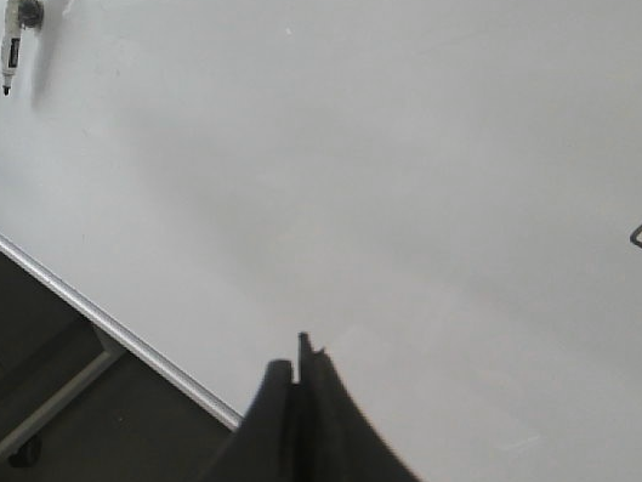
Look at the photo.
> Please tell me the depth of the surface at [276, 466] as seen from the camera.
Its depth is about 8 cm.
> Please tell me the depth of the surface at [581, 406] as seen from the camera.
Its depth is about 35 cm.
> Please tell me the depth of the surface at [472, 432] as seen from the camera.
Its depth is about 39 cm.
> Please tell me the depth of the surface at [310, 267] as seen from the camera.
Its depth is about 43 cm.
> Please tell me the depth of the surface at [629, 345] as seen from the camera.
Its depth is about 33 cm.
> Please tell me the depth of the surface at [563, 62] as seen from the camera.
Its depth is about 33 cm.
